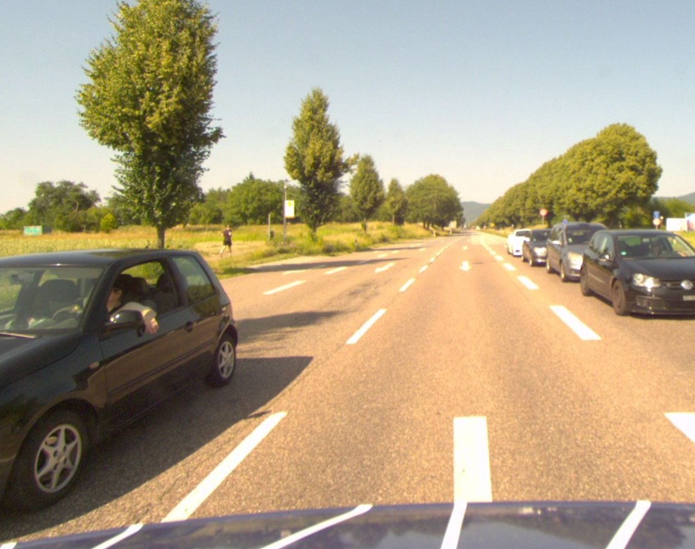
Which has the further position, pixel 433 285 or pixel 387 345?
pixel 433 285

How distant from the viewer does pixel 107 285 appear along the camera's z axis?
4458mm

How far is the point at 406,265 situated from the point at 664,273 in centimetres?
1610

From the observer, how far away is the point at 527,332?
8.13 meters

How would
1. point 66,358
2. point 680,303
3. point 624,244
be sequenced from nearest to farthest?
point 66,358, point 680,303, point 624,244

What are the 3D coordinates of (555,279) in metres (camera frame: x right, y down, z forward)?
(6.39, 0.18, 15.62)

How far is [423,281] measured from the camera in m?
16.5

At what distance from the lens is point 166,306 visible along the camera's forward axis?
511cm

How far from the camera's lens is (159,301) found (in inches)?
229

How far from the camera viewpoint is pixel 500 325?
8772 mm

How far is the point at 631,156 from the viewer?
222 ft

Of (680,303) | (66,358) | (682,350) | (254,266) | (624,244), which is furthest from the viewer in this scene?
(254,266)

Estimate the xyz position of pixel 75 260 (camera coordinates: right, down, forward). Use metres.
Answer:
(-10.70, -0.70, 25.10)

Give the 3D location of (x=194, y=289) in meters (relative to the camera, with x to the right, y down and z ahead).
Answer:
(-1.39, 0.13, 5.71)

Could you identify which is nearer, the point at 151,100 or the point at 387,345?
the point at 387,345

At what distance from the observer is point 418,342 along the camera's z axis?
7.99 m

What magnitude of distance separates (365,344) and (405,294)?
5.63 meters

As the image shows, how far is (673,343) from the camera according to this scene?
680 cm

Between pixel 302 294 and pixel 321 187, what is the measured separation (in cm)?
2526

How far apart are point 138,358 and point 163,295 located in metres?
1.56

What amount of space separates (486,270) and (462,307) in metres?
8.96

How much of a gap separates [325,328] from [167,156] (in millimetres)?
11975

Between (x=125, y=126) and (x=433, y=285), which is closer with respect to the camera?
(x=433, y=285)
